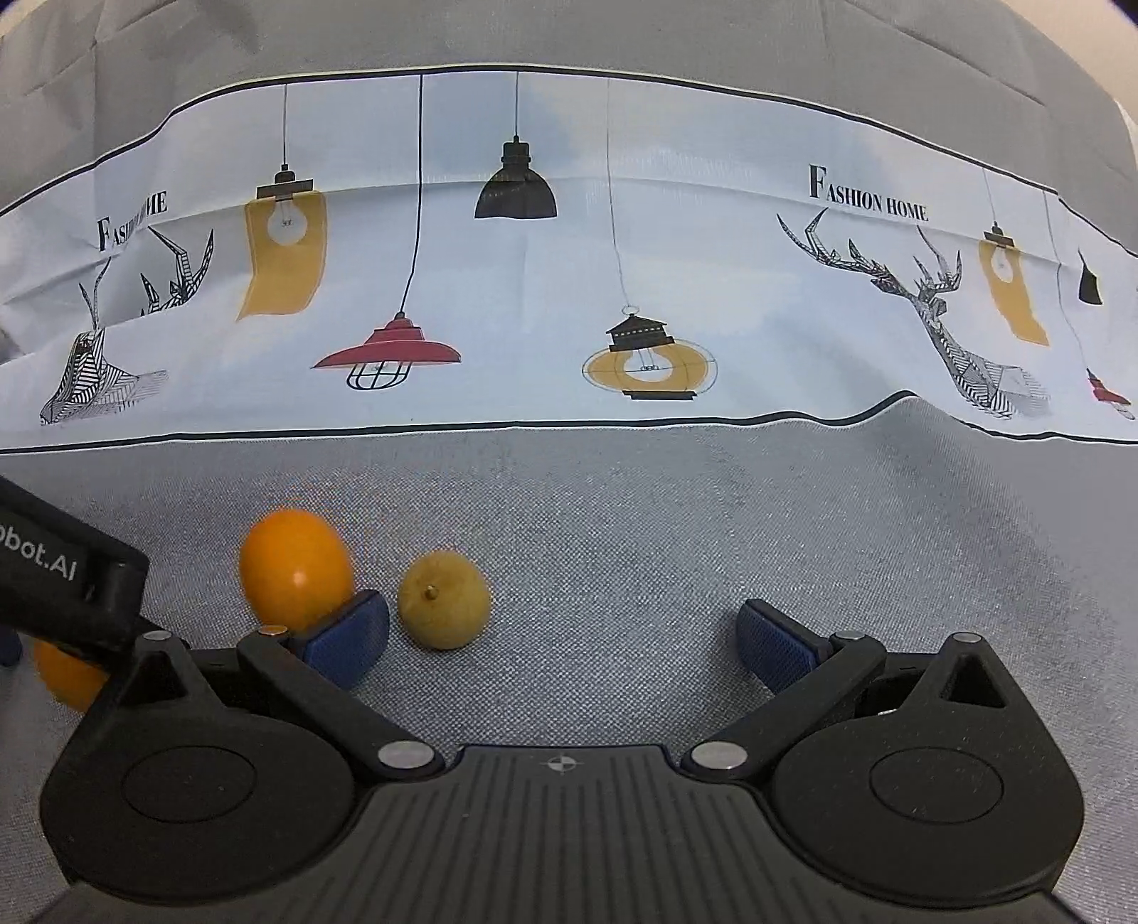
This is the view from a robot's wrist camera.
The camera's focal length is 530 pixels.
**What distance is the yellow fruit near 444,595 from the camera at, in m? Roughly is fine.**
The yellow fruit near 444,595 has a depth from the camera of 0.13m.

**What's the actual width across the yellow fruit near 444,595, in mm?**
The physical width of the yellow fruit near 444,595 comes out to 25mm.

